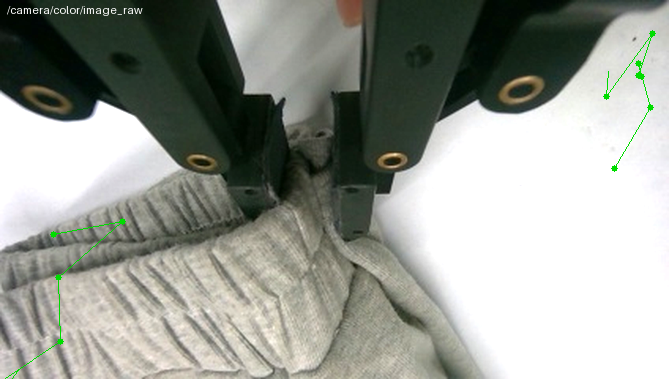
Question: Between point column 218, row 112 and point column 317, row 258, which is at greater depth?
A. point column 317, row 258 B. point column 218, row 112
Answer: A

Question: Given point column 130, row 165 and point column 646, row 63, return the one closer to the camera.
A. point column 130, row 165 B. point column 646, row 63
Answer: B

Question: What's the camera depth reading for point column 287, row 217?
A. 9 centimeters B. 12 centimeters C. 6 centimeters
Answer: A

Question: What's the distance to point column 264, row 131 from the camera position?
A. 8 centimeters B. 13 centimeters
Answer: A

